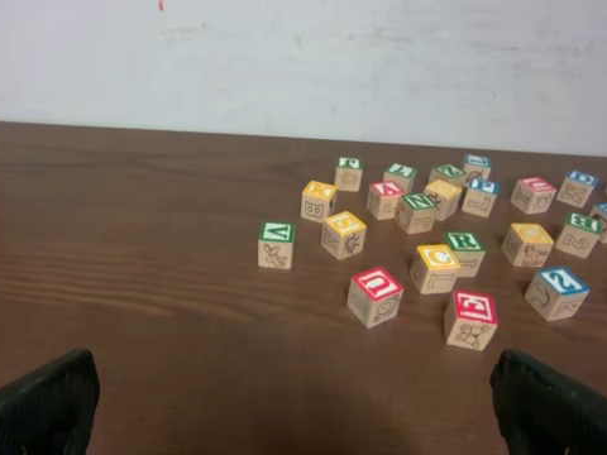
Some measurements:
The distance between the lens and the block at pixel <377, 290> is 12.3 inches.
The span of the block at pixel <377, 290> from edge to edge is 1.8 inches.
